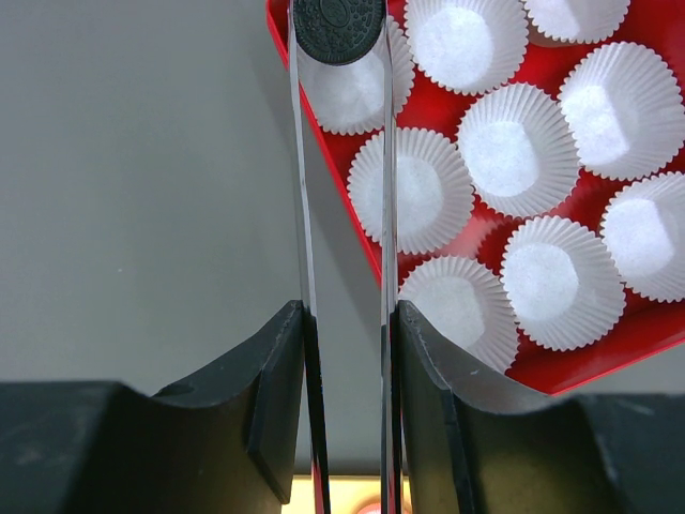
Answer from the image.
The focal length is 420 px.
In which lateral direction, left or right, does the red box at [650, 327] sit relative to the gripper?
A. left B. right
B.

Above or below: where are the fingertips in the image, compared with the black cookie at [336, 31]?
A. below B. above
A.

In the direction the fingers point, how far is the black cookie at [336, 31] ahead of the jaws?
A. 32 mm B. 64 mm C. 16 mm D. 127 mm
B.

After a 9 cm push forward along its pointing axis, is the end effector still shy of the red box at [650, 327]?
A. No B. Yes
A.

